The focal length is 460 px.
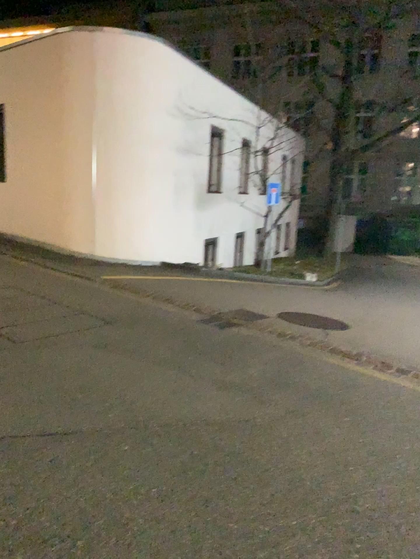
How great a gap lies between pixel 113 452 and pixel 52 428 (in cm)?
49

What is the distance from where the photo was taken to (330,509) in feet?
8.19

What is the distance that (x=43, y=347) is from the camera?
4379 mm

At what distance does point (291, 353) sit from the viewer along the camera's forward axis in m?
4.92

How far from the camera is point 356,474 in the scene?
2.85m

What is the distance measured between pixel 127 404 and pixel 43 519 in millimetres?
1276

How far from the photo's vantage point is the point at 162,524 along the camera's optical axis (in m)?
2.25

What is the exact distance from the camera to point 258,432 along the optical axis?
3227 millimetres

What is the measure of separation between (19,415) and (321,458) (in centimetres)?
201

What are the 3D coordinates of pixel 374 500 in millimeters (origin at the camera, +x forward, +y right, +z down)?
(2609, 925, 1274)

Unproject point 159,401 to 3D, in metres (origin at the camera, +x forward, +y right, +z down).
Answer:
(3.55, -0.38, 0.98)

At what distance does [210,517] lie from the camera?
7.64 feet

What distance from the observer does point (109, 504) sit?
2354 mm

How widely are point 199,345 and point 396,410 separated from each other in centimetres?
202

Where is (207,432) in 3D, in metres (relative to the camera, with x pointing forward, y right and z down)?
(3.17, -0.01, 1.09)

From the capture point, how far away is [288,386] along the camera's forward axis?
4.07 m
